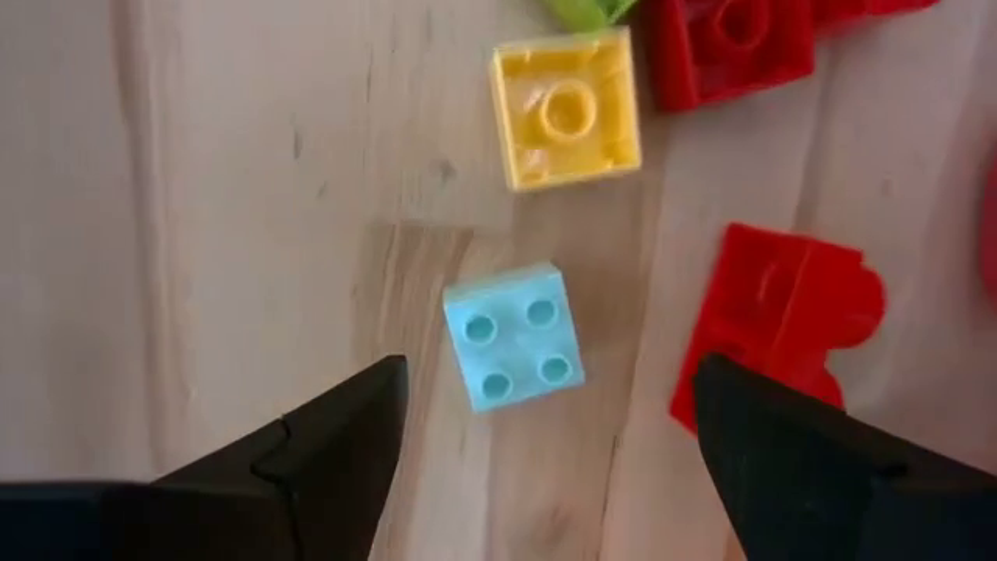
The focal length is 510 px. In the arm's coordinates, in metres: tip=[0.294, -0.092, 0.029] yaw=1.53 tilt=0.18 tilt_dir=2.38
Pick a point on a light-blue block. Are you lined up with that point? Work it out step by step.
Light-blue block: pixel (514, 337)
Spot straight below the gripper: (531, 341)
Gap right in the picture ~ -0.004 m
Gap up in the picture ~ 0.001 m
Picture right, in the arm's axes = (cos(yaw), sin(yaw)) = (cos(1.53), sin(1.53)) = (0.041, 0.999)
Picture up, in the arm's axes = (-sin(yaw), cos(yaw)) = (-0.999, 0.041)
Move = gap right * picture right + gap up * picture up = -0.004 * (0.041, 0.999) + 0.001 * (-0.999, 0.041) = (-0.001, -0.004) m
Goal = tip + move = (0.294, -0.092) + (-0.001, -0.004) = (0.293, -0.096) m
Length of the move = sqrt((-0.001)**2 + (-0.004)**2) = 0.004 m
Lined up (within 0.02 m)? 0.004 < 0.02, so yes
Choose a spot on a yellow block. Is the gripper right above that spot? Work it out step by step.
Yellow block: pixel (567, 108)
Spot straight below the gripper: (531, 341)
Gap right in the picture ~ 0.008 m
Gap up in the picture ~ 0.057 m
Picture right, in the arm's axes = (cos(yaw), sin(yaw)) = (cos(1.53), sin(1.53)) = (0.041, 0.999)
Picture up, in the arm's axes = (-sin(yaw), cos(yaw)) = (-0.999, 0.041)
Move = gap right * picture right + gap up * picture up = 0.008 * (0.041, 0.999) + 0.057 * (-0.999, 0.041) = (-0.057, 0.010) m
Goal = tip + move = (0.294, -0.092) + (-0.057, 0.010) = (0.237, -0.082) m
Length of the move = sqrt((-0.057)**2 + 0.010**2) = 0.058 m
Lined up (within 0.02 m)? 0.058 >= 0.02, so no
